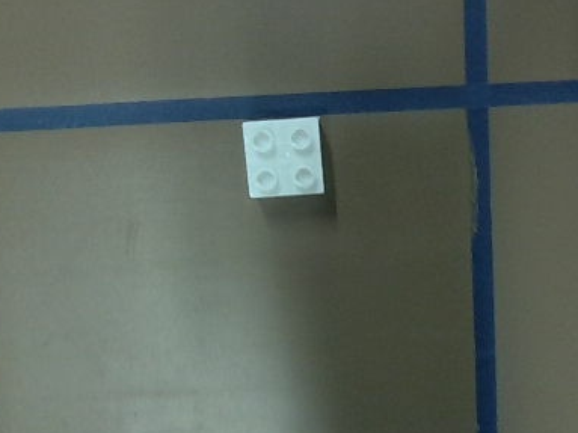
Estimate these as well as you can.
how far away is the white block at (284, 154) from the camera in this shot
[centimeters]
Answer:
around 29 cm
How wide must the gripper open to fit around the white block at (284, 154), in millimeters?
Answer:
around 31 mm
